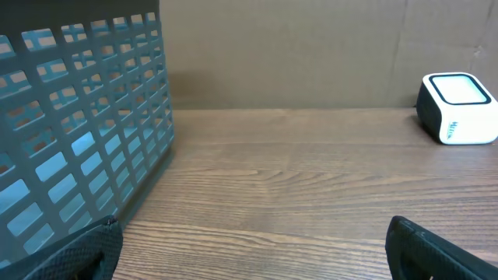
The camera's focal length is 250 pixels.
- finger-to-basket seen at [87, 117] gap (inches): 8.5
